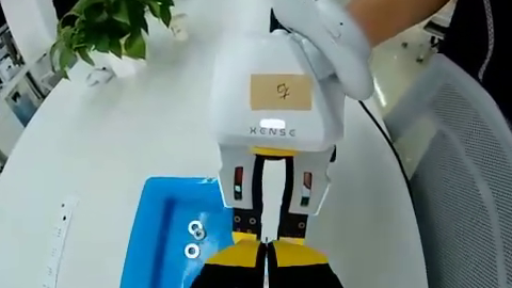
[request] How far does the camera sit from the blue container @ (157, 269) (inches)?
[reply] Roughly 9.2 inches
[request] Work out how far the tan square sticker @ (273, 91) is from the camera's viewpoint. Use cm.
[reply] Roughly 9.3 centimeters
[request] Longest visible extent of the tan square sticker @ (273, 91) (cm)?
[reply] Roughly 2.6 centimeters
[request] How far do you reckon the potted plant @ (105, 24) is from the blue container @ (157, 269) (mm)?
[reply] Roughly 522 millimeters
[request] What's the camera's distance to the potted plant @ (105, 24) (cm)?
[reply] Roughly 37.9 centimeters
